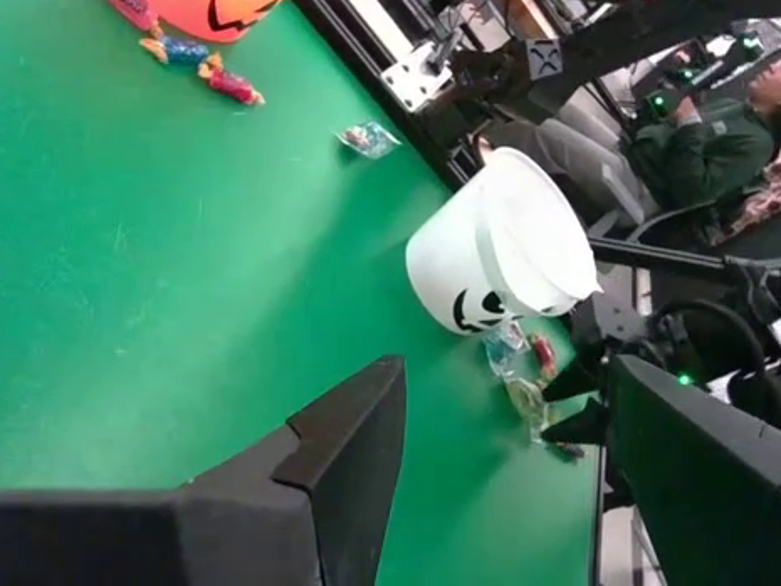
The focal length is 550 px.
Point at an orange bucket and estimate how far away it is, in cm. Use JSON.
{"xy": [214, 9], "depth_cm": 39.1}
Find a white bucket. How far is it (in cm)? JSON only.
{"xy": [501, 266], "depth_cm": 41.3}
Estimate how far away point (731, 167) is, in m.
1.859
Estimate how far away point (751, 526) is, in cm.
6.3
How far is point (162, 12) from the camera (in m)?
0.389
